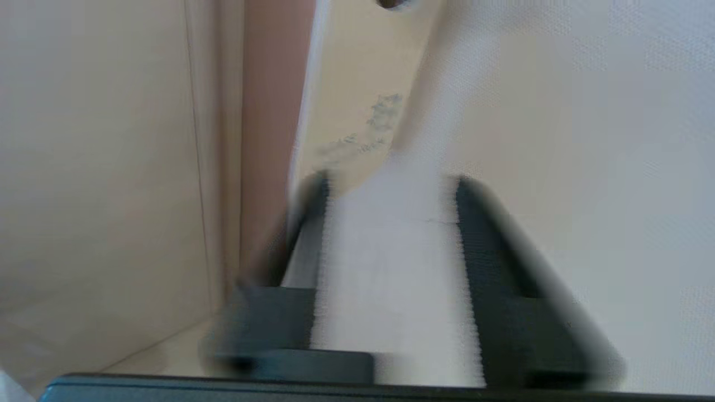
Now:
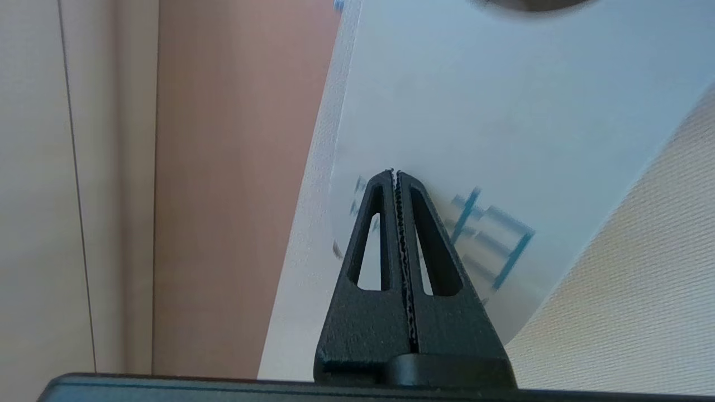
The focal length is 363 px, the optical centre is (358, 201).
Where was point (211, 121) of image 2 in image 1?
[274, 35]
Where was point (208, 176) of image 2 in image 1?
[273, 78]
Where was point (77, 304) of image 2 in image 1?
[190, 166]
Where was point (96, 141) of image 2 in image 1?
[199, 48]
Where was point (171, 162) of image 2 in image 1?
[250, 67]
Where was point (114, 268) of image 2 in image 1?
[212, 145]
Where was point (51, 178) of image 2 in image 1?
[173, 74]
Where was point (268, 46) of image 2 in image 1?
out of view
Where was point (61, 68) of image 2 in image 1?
out of view
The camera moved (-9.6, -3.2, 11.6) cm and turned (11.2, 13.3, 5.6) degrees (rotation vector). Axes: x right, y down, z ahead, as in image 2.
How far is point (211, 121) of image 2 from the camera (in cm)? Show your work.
Match in image 1: (274, 35)
Lens distortion: small
Corrected for the turn = (274, 35) rotated by (-11.2, -13.3, -5.6) degrees = (174, 117)
Shift in x = 174 - 211 = -37 px
Pixels from centre = 174 - 358 = -184 px
Depth = (focal length * move right - pixels from centre * move ahead) / shift = (363 * (-9.6) - (-184) * 11.6) / (-37) = (-3484.8 - (-2134.4)) / (-37) = -1350.4 / (-37) = 36.5 cm
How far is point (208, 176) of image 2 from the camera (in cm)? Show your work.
Match in image 1: (273, 78)
Lens distortion: small
Corrected for the turn = (273, 78) rotated by (-11.2, -13.3, -5.6) degrees = (174, 159)
Shift in x = 174 - 208 = -34 px
Pixels from centre = 174 - 358 = -184 px
Depth = (focal length * move right - pixels from centre * move ahead) / shift = (363 * (-9.6) - (-184) * 11.6) / (-34) = (-3484.8 - (-2134.4)) / (-34) = -1350.4 / (-34) = 39.7 cm
